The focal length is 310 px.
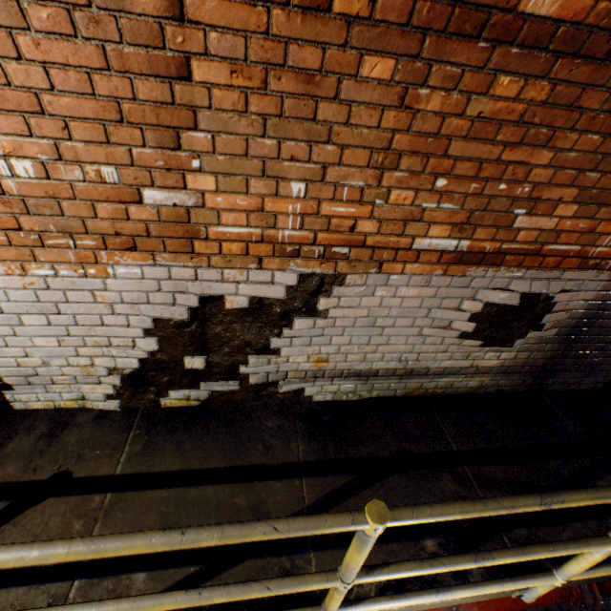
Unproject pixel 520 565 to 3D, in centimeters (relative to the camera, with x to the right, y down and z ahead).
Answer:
(131, 158, 185)

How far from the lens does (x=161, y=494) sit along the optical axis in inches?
77.8

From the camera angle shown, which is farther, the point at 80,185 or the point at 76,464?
the point at 76,464

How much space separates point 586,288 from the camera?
237cm

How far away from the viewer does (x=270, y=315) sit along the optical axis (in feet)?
7.01

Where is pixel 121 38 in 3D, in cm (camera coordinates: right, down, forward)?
(-70, -102, 116)

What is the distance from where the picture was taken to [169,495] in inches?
77.8

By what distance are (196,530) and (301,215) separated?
1.47 meters

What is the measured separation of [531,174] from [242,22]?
1660 millimetres

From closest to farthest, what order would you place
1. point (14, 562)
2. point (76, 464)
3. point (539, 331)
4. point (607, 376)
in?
point (14, 562), point (76, 464), point (539, 331), point (607, 376)

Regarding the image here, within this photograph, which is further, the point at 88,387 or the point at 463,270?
the point at 88,387

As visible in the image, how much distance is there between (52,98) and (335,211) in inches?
53.5

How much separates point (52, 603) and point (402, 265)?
104 inches

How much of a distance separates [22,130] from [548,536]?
146 inches

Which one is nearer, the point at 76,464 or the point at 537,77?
the point at 537,77

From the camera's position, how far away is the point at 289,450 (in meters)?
2.31

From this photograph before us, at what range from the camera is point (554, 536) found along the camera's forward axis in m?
2.01

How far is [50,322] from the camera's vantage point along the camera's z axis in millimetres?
1958

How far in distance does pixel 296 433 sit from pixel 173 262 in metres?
1.59

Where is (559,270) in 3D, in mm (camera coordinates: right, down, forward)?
(1856, -254, 2229)

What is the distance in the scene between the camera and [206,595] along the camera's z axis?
1.06 metres

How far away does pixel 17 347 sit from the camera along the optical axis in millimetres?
2039

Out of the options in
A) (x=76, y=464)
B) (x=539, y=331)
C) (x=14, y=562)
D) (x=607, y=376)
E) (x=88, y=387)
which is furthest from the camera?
(x=607, y=376)
